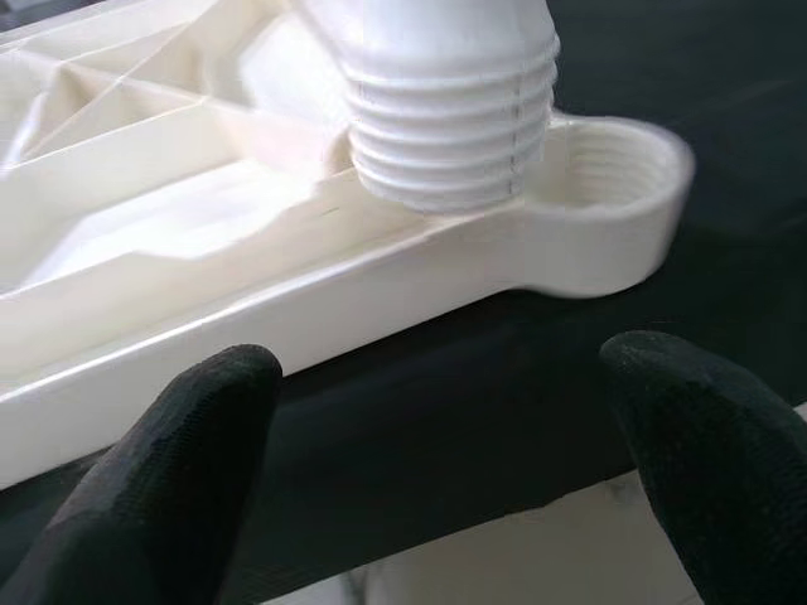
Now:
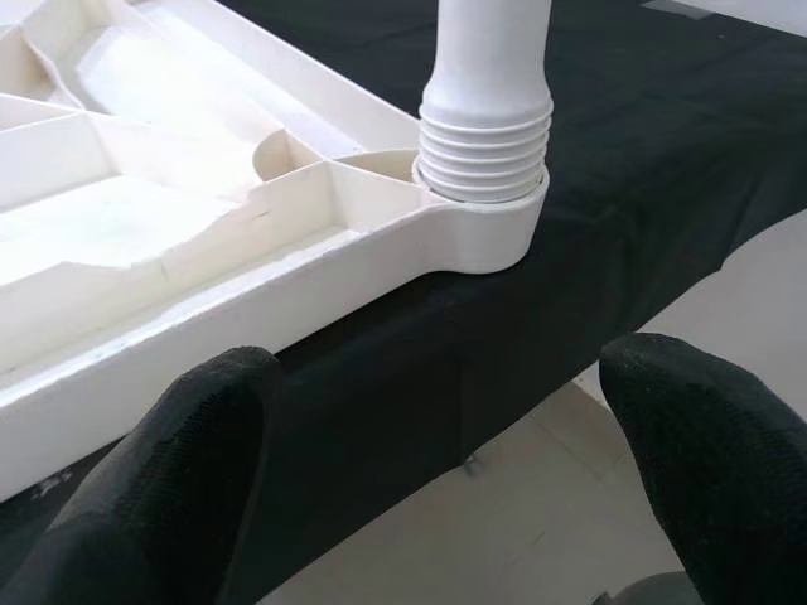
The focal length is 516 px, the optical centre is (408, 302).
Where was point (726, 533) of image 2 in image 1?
on the gripper
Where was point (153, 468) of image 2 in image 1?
on the gripper
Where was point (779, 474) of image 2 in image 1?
on the gripper
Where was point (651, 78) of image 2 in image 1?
out of view
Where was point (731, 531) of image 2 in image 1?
on the gripper
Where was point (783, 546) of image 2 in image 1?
on the gripper
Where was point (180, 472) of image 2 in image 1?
on the gripper
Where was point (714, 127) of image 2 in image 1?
out of view
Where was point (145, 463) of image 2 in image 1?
on the gripper
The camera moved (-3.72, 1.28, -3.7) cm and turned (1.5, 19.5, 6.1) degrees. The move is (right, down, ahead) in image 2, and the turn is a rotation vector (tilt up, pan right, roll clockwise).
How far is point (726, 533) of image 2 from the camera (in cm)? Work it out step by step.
Match in image 1: it moves with the camera, so can't triangulate
Depth ~ 6.8 cm
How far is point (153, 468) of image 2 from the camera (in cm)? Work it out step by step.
Match in image 1: it moves with the camera, so can't triangulate
Depth ~ 6.4 cm
